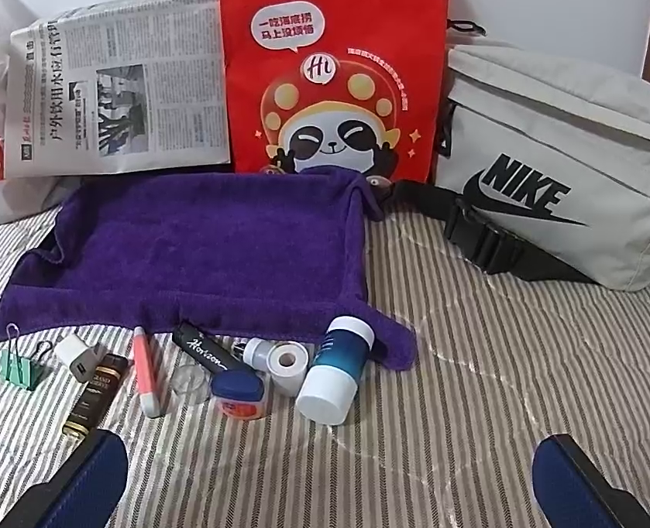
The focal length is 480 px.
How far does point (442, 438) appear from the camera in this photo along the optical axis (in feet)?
1.01

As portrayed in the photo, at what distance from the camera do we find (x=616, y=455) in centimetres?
28.6

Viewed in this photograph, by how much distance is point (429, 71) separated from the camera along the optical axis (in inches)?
17.89

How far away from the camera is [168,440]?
1.012 feet

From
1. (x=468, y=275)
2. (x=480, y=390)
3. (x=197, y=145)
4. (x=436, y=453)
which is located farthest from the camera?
(x=197, y=145)

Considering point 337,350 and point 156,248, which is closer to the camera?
point 337,350

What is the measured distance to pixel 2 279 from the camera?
45.1 cm

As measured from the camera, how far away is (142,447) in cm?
30.3

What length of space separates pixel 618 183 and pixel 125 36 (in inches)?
20.32

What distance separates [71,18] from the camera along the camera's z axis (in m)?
0.43

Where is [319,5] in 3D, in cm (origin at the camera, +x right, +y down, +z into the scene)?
(-0.6, -25.6, 42.5)

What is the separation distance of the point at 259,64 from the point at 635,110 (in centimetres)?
36.7

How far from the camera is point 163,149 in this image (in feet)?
1.69

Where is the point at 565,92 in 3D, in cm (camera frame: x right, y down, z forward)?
(22.3, -16.4, 38.7)

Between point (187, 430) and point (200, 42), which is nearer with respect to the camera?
point (187, 430)

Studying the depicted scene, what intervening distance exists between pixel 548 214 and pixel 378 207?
0.18 meters

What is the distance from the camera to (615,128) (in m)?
0.36

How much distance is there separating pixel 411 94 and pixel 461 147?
77 mm

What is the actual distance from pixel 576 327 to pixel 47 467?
1.491 feet

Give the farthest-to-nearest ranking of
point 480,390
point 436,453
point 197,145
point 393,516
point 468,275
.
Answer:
point 197,145 → point 468,275 → point 480,390 → point 436,453 → point 393,516

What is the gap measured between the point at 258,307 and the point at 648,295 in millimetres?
399

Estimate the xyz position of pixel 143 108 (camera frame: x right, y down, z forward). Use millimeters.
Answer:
(-204, -179, 496)

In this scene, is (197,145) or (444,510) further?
(197,145)
